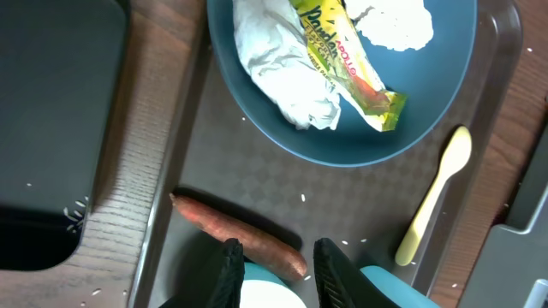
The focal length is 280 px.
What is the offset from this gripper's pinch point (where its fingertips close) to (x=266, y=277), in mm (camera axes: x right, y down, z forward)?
(-6, 62, 120)

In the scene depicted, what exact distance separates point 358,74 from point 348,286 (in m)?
0.203

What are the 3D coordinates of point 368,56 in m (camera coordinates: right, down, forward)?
(0.081, -0.086, 0.244)

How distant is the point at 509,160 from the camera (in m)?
0.326

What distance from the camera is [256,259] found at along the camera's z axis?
8.96 inches

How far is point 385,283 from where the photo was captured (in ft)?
0.836

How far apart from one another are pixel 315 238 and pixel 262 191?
0.073 m

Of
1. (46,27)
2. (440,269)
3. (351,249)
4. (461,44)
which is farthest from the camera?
(440,269)

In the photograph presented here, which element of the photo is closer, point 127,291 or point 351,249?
point 127,291

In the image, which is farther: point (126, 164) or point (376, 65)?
point (376, 65)

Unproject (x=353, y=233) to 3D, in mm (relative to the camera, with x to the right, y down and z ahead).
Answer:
(76, 79, 275)

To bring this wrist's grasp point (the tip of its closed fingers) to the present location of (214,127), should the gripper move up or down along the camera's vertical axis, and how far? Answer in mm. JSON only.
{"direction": "up", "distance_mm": 55}

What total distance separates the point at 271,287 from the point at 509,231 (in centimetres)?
29.9

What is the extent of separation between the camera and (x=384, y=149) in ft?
0.711

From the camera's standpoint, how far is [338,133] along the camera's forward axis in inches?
9.12

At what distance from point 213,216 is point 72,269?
11.5 centimetres

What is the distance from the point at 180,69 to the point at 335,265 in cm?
18.4

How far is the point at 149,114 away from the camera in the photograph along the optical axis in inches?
8.08

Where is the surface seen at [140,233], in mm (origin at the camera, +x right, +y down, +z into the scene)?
(-108, 63, 221)

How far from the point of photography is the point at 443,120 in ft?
0.925

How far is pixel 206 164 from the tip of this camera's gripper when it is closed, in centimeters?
14.0

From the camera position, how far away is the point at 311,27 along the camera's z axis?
20.1 cm

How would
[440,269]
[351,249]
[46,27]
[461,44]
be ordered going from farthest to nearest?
[440,269] > [351,249] > [461,44] > [46,27]

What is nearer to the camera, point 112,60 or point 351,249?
point 112,60

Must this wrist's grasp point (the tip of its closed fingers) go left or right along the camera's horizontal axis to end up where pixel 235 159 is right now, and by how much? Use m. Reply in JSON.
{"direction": "left", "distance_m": 0.032}

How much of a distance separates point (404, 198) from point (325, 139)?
0.125 meters

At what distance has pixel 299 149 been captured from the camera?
196 millimetres
